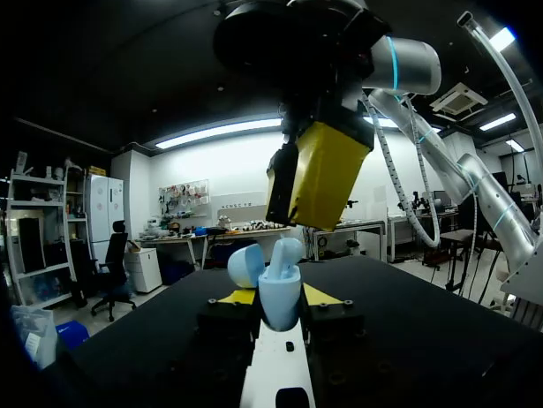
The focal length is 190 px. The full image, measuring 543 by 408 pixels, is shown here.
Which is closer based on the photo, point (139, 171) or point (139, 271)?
point (139, 271)

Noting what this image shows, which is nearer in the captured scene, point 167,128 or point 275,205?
point 275,205

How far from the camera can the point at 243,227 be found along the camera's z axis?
289.7 cm

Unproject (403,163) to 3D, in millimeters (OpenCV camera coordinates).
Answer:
(2623, -854, 2984)

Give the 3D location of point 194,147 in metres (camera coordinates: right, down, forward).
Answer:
(-1.545, -1.152, 3.400)

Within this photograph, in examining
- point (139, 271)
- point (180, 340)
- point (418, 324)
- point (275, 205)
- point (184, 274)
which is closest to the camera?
point (275, 205)

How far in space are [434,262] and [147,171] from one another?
18.050ft

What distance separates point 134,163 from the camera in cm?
294.3

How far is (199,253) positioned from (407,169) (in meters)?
4.252

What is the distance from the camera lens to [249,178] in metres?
3.233

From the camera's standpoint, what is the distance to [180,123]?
2.950 meters

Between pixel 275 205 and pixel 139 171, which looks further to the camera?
pixel 139 171

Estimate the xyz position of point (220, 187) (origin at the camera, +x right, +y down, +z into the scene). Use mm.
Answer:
(-916, -297, 3246)

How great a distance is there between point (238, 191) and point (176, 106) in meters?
2.162

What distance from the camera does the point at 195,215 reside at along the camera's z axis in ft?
10.548

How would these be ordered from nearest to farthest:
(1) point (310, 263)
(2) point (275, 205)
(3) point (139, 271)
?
(2) point (275, 205)
(1) point (310, 263)
(3) point (139, 271)

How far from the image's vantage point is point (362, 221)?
2.453 metres

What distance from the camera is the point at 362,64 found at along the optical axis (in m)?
0.090

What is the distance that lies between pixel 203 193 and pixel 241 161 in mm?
904

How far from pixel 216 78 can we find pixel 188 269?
10.324ft

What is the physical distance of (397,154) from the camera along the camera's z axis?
302.3 cm

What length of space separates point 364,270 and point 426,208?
9.467ft

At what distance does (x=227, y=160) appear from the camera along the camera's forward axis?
3307 mm
